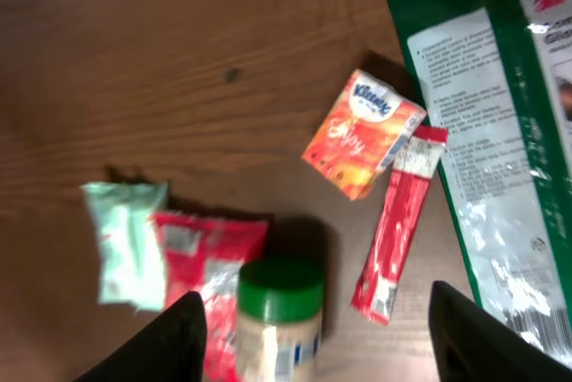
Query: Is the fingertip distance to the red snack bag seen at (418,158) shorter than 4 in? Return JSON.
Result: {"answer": false}
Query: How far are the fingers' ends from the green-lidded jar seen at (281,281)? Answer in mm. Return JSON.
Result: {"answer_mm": 184}
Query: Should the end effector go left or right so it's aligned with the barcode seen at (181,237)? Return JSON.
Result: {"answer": "left"}
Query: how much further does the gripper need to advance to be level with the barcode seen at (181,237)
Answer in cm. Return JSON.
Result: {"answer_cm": 20.3}
